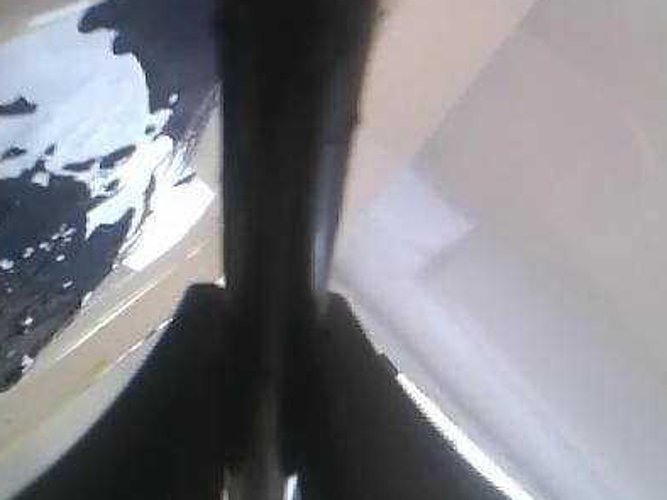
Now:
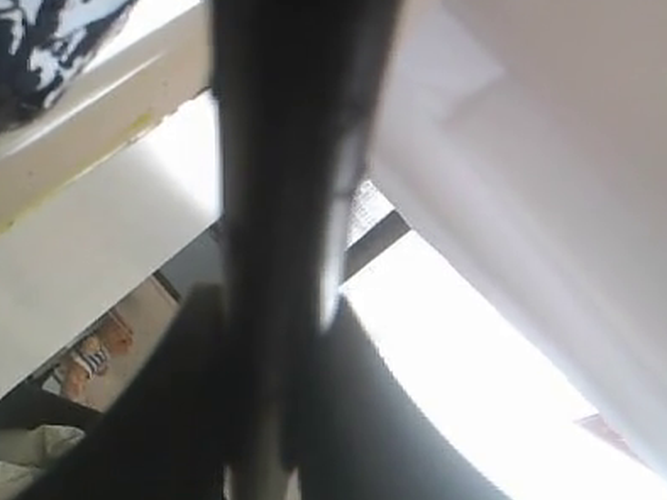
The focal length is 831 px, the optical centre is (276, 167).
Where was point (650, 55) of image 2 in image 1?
[597, 220]
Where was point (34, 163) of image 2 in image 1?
[13, 413]
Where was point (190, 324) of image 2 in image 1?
on the gripper
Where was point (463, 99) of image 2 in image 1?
[436, 253]
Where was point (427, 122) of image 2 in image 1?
[406, 273]
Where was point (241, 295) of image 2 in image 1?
on the gripper
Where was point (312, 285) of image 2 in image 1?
on the gripper
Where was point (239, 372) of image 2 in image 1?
on the gripper
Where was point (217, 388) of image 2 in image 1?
on the gripper
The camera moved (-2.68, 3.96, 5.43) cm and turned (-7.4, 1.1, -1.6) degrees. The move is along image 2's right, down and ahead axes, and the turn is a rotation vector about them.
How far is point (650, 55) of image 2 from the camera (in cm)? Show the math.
In image 1: (597, 220)
Lens distortion: small
With the camera's turn undone = (597, 220) rotated by (7.4, -1.1, 1.6) degrees = (579, 121)
Shift in x = 579 - 650 = -71 px
Pixels from centre = 579 - 276 = 303 px
Depth = (focal length · move right - pixels from centre · move ahead) / shift = (831 · (-2.68) - 303 · 5.43) / (-71) = (-2227.08 - 1645.29) / (-71) = -3872.37 / (-71) = 54.5 cm
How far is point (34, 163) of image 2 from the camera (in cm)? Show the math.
In image 1: (13, 413)
Lens distortion: small
With the camera's turn undone = (13, 413) rotated by (7.4, -1.1, 1.6) degrees = (-2, 294)
Shift in y = 294 - 163 = 131 px
Pixels from centre = 294 - 167 = 127 px
Depth = (focal length · move down - pixels from centre · move ahead) / shift = (831 · 3.96 - 127 · 5.43) / 131 = (3290.76 - 689.61) / 131 = 2601.15 / 131 = 19.9 cm
